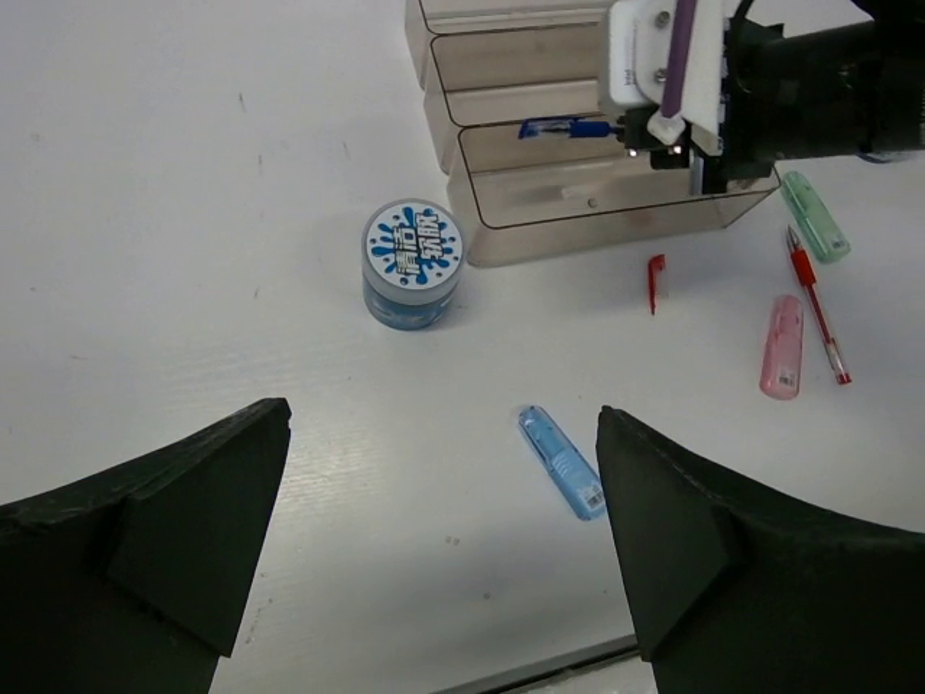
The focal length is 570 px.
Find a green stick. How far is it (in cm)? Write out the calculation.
Position in the image: (812, 216)
Edge pixels: (786, 174), (838, 259)
Apparent size = sqrt((838 - 786)^2 + (259 - 174)^2) = 100 px
Physical size: about 8.4 cm
Distance = focal length * physical size / apparent size = 570 * 8.4 / 100 = 47.9 cm
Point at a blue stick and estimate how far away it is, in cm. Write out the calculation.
Position in the image: (561, 459)
Edge pixels: (528, 406), (600, 516)
Apparent size = sqrt((600 - 528)^2 + (516 - 406)^2) = 131 px
Physical size: about 8.6 cm
Distance = focal length * physical size / apparent size = 570 * 8.6 / 131 = 37.4 cm
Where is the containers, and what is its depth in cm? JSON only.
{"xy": [607, 217], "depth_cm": 39.1}
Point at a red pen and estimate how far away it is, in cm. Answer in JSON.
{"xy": [818, 304], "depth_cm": 45.4}
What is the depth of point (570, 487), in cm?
37.5
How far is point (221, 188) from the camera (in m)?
0.406
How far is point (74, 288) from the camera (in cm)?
37.1
